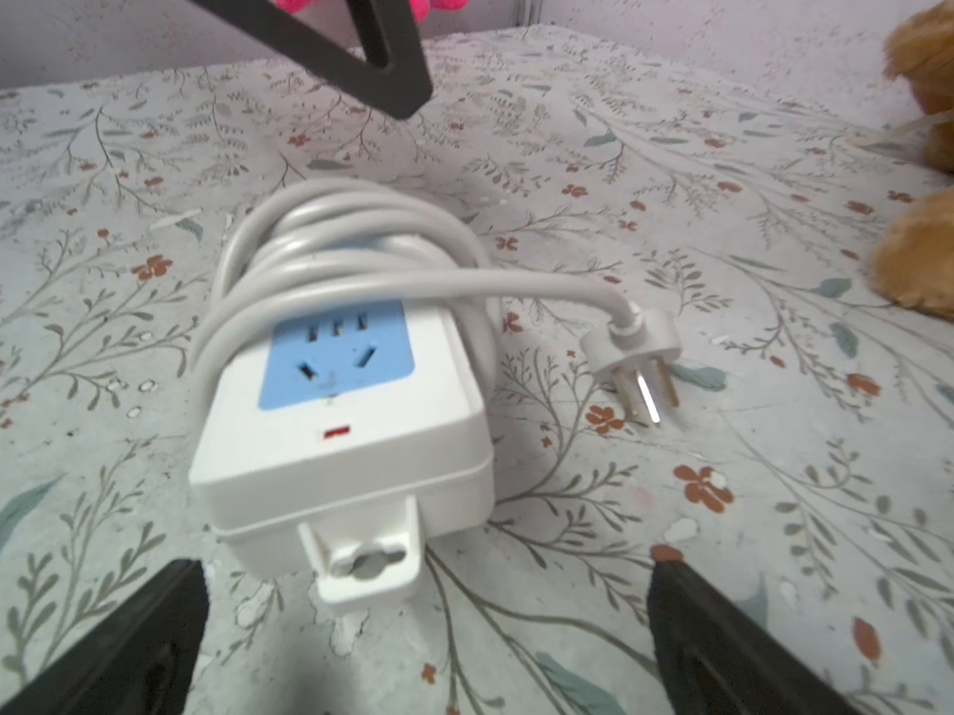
Is the plug seen at (630,355) located at the right of the gripper, in this picture?
Yep
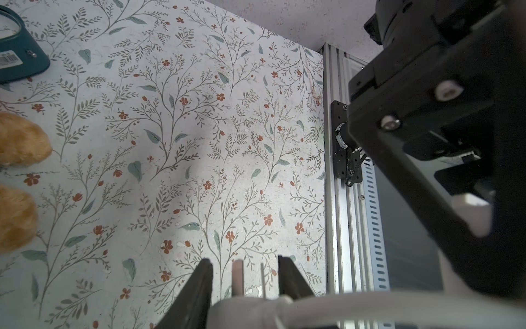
Is the brown teddy seen at (35,145) located at the right of the gripper, in this picture?
Nope
